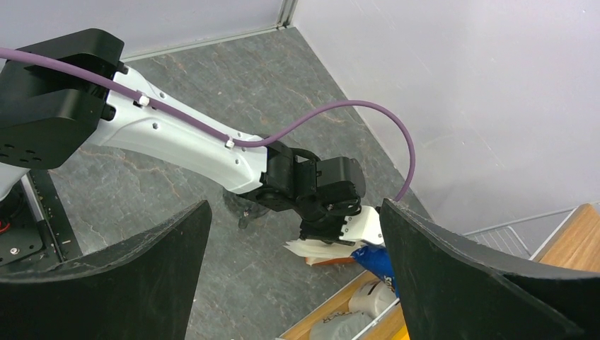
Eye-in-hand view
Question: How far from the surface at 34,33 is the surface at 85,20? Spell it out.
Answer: Ten centimetres

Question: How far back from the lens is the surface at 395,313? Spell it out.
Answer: Thirty-nine centimetres

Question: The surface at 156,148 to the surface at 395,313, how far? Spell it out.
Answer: Thirty-five centimetres

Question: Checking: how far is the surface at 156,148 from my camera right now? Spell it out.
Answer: Twenty-nine centimetres

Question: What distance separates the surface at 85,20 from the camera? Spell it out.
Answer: Sixty-four centimetres

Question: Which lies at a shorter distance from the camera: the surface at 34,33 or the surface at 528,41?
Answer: The surface at 528,41

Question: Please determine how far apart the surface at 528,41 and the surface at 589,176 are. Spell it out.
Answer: Twenty-four centimetres

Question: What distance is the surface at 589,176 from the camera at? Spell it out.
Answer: Fifty centimetres

